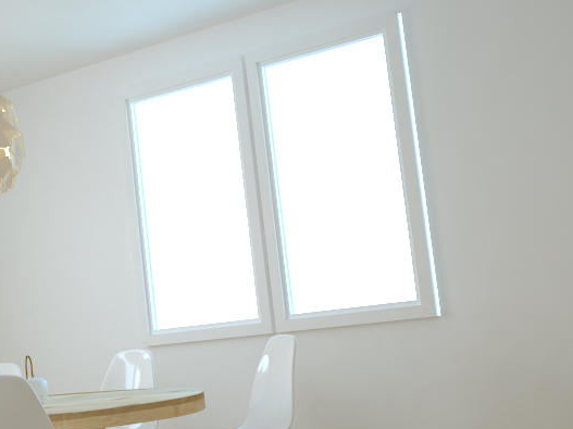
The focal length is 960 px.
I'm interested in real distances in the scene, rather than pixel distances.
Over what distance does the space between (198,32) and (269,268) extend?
148cm

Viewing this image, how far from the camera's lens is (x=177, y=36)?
5.71 metres

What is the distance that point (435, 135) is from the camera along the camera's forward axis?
16.1 feet

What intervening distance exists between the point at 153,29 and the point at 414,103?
161 cm

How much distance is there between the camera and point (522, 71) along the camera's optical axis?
4.68 m

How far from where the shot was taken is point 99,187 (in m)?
6.02

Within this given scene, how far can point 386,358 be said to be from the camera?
4988 mm

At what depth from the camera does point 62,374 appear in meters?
6.12

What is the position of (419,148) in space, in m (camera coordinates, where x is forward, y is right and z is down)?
(4.94, 0.67, -0.34)

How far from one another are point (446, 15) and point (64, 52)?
2.30m

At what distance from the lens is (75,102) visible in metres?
6.14

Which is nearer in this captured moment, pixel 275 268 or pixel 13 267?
pixel 275 268

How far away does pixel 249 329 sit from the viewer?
536 centimetres

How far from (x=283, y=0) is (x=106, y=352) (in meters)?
2.40

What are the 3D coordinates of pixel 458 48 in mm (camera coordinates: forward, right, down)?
(4852, 855, -830)

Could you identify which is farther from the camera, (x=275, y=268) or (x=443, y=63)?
(x=275, y=268)

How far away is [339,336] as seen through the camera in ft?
16.8

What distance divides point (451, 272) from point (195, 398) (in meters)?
1.73

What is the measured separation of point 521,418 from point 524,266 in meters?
0.73

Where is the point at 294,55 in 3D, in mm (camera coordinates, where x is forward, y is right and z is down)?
(5296, 40, -870)

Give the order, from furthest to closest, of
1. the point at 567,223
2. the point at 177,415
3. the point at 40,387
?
the point at 567,223, the point at 40,387, the point at 177,415

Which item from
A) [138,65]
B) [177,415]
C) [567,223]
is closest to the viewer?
[177,415]

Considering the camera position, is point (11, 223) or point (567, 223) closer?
point (567, 223)
